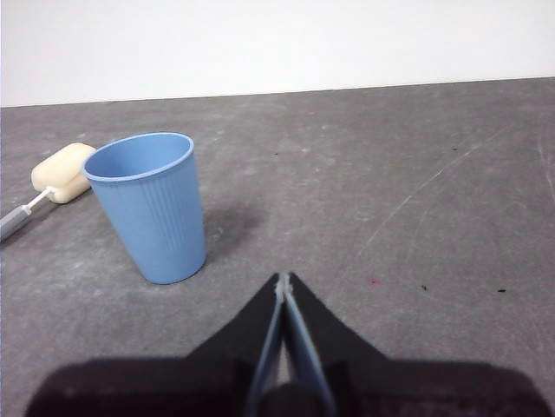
| camera-to-point at (499,44) distance (inches) | 25.3 |
| farther of the cup at (153,208) and the table at (417,217) | table |
| more distant: the point at (309,295) or the point at (118,327) | point at (118,327) |
| camera depth of the point at (413,333) (inches) | 10.1 |
| the point at (538,120) camera depth (inches) | 20.0 |
| front-most of the point at (58,248), the point at (291,65) | point at (58,248) |
| est. distance the table at (417,217) to the cup at (153,208) (inches) | 9.2 |
